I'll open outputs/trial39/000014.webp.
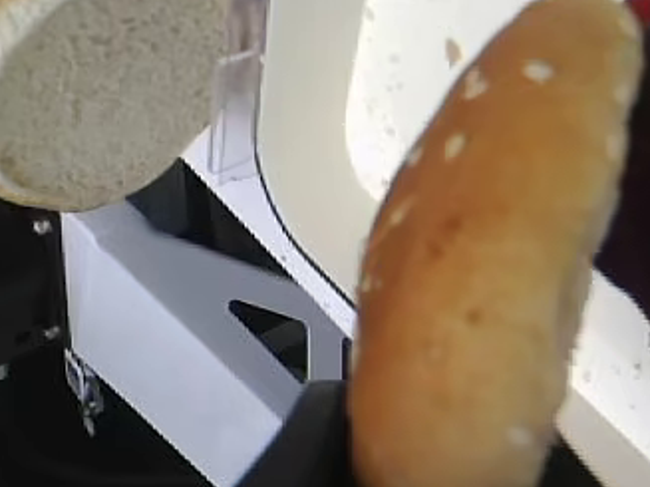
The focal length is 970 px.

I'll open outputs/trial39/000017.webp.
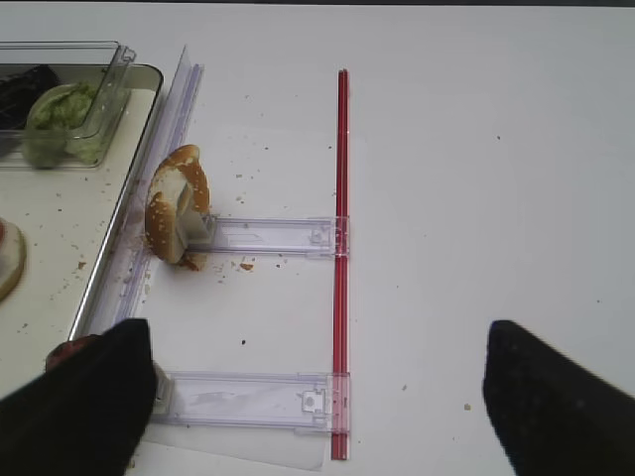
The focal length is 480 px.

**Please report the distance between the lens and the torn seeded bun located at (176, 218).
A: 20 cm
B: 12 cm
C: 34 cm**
C

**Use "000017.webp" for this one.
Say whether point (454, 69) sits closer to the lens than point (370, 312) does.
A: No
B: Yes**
A

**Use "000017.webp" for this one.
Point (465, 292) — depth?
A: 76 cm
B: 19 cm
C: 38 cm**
C

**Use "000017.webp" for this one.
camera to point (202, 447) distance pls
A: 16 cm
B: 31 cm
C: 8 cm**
B

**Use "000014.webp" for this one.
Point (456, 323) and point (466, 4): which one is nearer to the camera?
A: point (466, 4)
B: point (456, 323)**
B

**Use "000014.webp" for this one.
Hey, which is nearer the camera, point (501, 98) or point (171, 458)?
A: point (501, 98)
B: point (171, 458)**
A

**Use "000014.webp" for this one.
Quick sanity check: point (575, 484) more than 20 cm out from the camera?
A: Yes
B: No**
B

